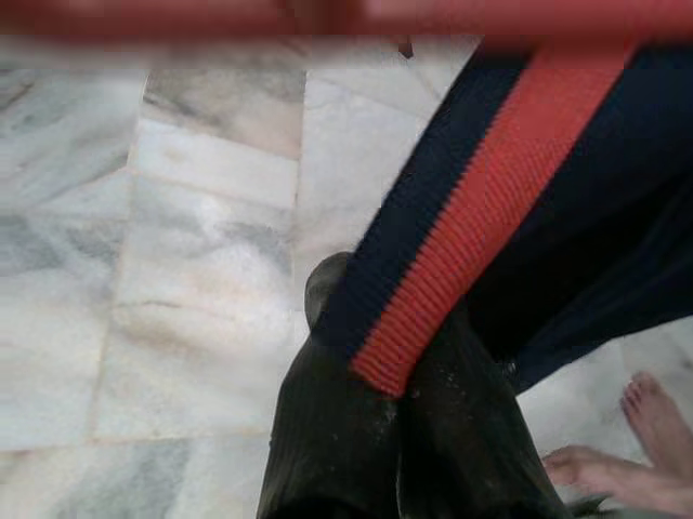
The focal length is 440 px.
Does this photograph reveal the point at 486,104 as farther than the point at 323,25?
No

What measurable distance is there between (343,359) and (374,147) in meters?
0.825

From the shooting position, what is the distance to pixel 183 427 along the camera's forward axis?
24.15 inches

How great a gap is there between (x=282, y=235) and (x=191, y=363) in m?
0.250

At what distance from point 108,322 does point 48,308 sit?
8.5cm

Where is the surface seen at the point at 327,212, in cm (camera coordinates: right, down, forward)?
(-3.1, -8.6, 77.8)

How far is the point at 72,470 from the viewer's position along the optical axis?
0.565 m

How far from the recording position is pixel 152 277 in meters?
0.668

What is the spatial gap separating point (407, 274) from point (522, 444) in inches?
1.04

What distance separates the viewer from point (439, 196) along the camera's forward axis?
6.1 centimetres

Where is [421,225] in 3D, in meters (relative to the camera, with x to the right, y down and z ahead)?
(0.011, -0.005, 0.060)

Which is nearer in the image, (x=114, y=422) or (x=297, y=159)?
(x=114, y=422)

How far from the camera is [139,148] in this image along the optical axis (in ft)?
2.439

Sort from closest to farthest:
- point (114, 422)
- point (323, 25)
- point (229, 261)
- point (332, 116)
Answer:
point (323, 25) < point (114, 422) < point (229, 261) < point (332, 116)

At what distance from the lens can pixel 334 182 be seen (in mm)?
803

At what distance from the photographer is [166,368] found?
2.087 ft

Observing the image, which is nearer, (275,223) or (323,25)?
(323,25)

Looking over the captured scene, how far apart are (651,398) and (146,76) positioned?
106.9cm

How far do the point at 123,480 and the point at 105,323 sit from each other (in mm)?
215

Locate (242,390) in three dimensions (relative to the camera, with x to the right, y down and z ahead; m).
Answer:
(-0.153, 0.194, 0.649)

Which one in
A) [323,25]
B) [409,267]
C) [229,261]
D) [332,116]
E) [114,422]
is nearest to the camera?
[409,267]

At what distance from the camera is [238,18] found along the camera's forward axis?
0.307 ft

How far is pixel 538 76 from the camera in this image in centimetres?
6.3
